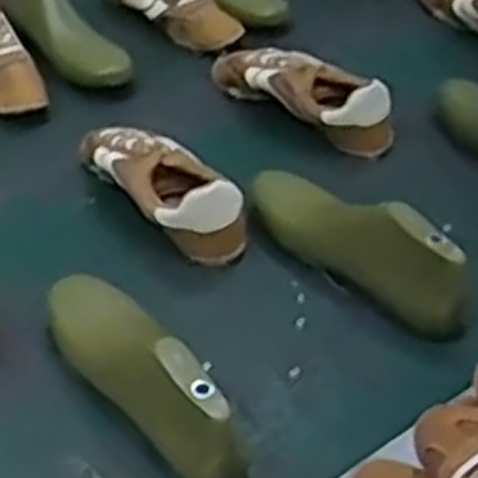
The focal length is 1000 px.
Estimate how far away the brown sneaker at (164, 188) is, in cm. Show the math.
Opposite edges: (94, 129), (238, 257)
True size across the line of sight: about 18.1 cm
Apparent size = sqrt((238 - 94)^2 + (257 - 129)^2) = 193 px
Distance = focal length * true size / apparent size = 1000 * 18.1 / 193 = 93.8 cm
